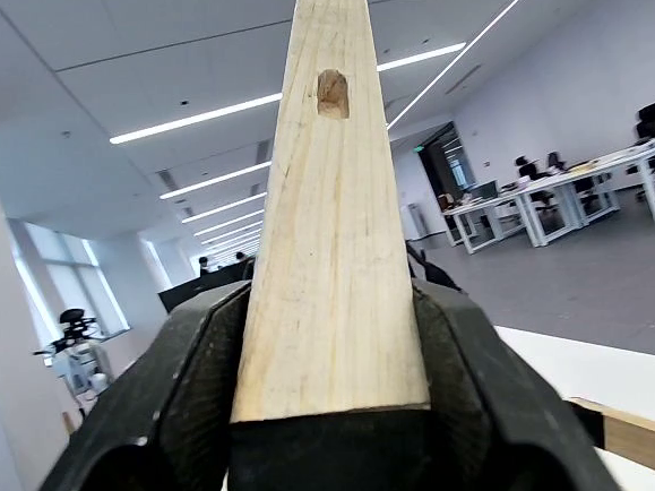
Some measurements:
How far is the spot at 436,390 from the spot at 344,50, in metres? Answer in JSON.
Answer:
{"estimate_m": 0.119}
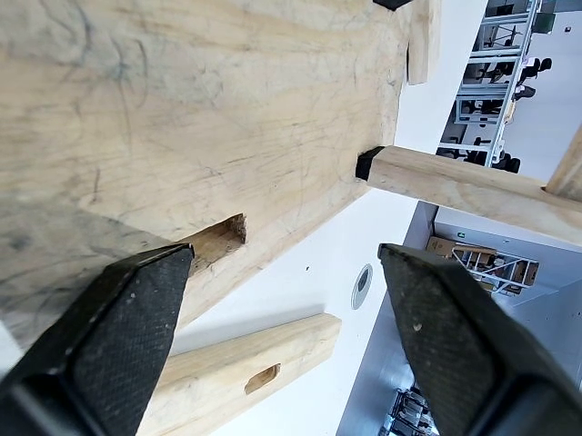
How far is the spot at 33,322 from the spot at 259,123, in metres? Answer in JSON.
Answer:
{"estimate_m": 0.087}
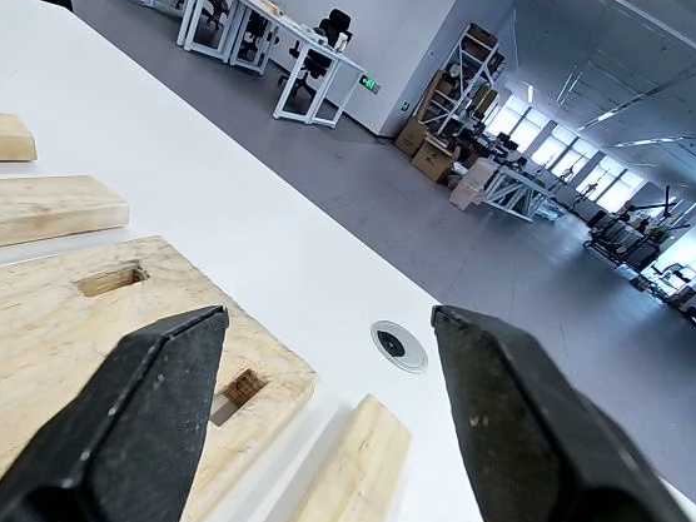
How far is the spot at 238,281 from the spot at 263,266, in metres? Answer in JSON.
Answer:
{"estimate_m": 0.036}
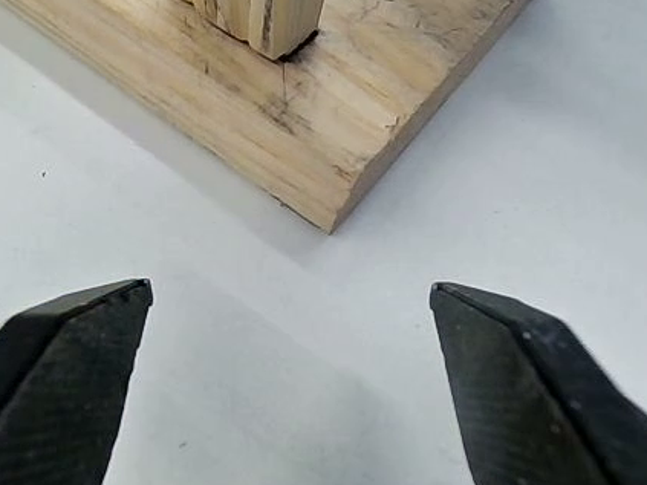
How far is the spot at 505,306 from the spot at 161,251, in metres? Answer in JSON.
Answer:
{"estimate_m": 0.081}
